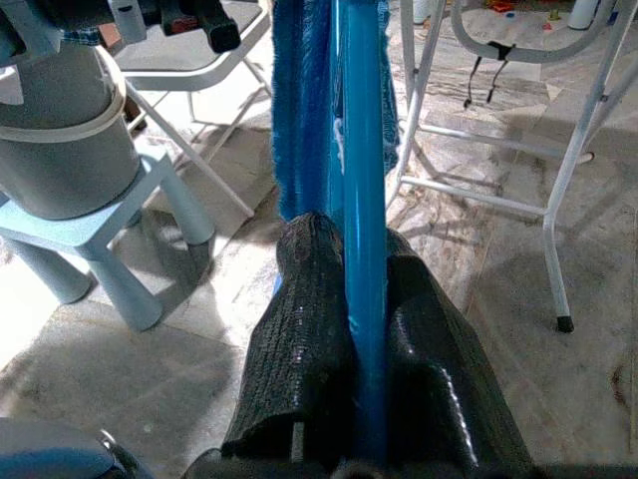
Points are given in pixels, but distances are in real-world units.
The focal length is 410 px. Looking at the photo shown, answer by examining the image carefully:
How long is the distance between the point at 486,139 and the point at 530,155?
8.77 inches

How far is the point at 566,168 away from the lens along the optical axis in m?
0.813

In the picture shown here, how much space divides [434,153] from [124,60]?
882mm

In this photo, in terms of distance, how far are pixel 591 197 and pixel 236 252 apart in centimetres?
95.0

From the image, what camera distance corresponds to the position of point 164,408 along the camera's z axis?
2.729ft

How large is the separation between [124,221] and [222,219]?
333mm

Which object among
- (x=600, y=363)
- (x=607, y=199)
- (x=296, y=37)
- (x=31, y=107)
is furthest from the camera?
(x=607, y=199)

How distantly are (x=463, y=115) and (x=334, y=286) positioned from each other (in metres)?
1.451

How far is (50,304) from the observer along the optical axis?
1027 millimetres

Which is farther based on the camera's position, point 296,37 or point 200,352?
point 200,352

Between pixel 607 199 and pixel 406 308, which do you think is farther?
pixel 607 199

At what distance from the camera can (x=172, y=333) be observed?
3.055ft

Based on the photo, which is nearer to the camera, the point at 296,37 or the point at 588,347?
the point at 296,37

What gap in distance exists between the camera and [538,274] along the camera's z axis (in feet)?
3.077

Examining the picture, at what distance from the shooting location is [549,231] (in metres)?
0.869

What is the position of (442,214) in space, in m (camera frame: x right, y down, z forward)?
(0.330, -0.056, 1.088)

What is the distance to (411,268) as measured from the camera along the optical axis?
0.069 m

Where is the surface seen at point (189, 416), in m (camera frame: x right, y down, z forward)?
(-0.261, 0.366, 0.817)

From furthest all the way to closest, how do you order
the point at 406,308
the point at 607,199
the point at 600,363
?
the point at 607,199 > the point at 600,363 > the point at 406,308

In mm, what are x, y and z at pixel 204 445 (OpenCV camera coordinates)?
(-220, 406, 781)

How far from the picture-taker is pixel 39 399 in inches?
34.24

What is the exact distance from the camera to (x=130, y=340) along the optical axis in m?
0.933

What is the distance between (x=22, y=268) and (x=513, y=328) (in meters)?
1.269
